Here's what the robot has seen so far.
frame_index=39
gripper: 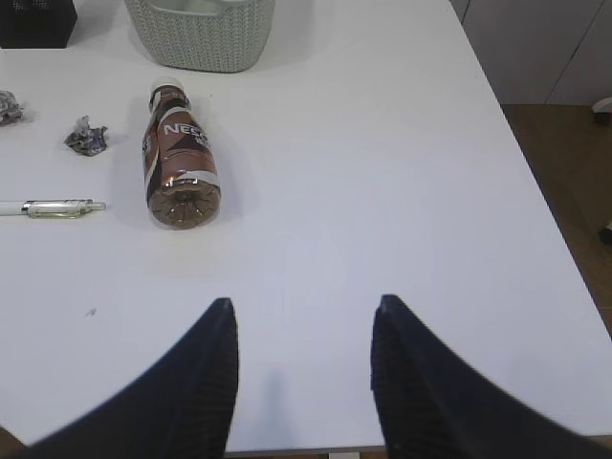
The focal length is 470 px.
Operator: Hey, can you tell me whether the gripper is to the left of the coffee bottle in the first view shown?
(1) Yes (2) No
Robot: 2
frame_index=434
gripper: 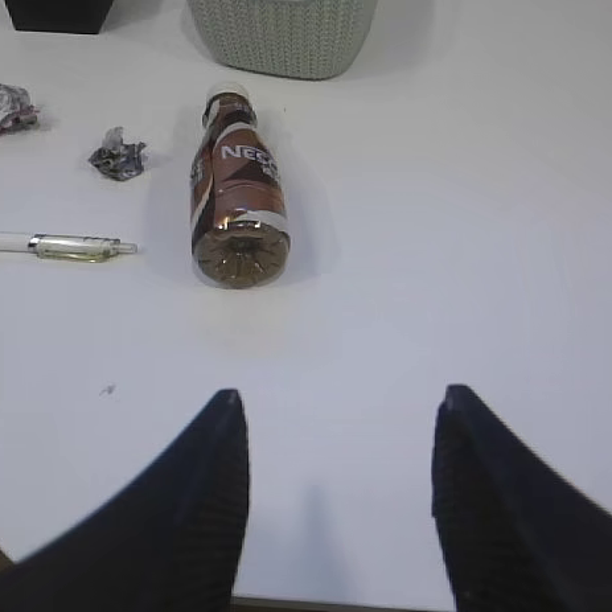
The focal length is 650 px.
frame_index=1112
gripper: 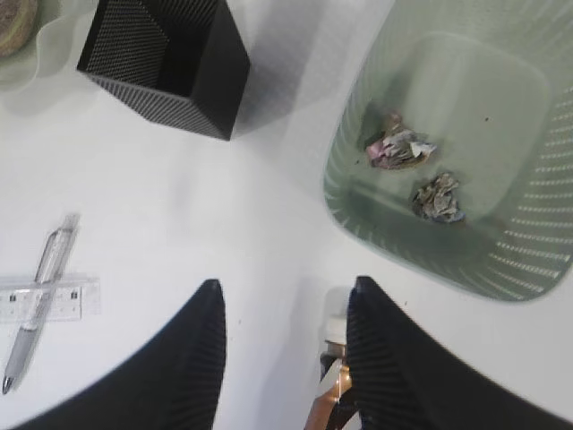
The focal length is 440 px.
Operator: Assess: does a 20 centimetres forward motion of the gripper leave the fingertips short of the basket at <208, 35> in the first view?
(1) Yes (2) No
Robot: 1
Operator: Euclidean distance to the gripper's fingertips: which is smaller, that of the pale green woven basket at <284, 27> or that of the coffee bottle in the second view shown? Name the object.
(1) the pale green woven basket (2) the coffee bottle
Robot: 2
